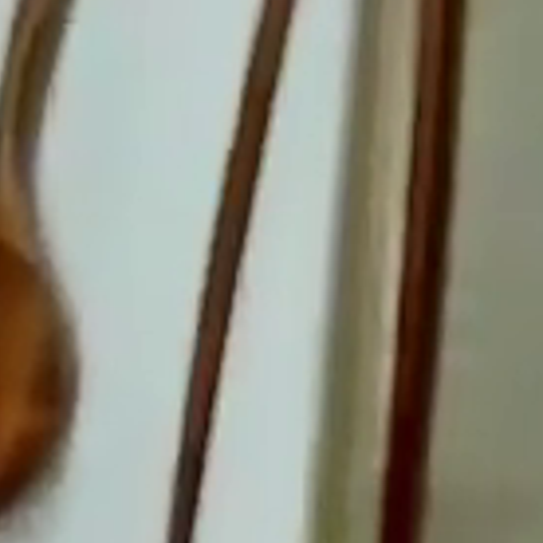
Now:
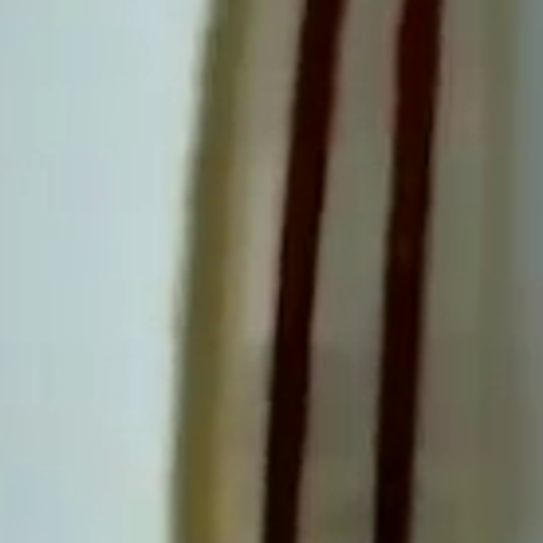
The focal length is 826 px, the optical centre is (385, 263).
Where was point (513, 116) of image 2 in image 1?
out of view
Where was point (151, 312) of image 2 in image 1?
[284, 309]
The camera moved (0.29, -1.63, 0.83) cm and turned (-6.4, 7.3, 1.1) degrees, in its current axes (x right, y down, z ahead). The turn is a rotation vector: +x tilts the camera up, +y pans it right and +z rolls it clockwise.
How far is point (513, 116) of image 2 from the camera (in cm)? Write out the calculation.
In image 1: out of view, so can't triangulate
Depth by eye ≈ 14.9 cm
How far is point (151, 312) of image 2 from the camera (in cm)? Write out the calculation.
In image 1: (284, 309)
Lens distortion: too large to triangulate
Depth by eye ≈ 14.0 cm
